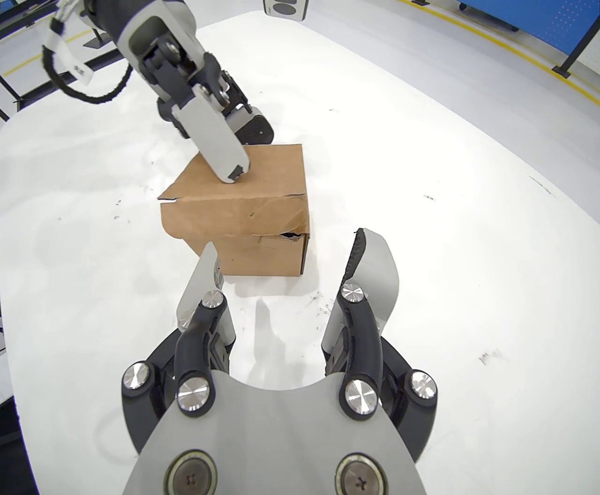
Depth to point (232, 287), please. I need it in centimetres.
20.9 centimetres
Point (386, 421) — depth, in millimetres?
54 millimetres
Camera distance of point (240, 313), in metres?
0.198 metres
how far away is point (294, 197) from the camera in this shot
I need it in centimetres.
12.7 centimetres
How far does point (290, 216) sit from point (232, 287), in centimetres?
10.9 centimetres
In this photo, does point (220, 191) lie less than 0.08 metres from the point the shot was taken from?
no
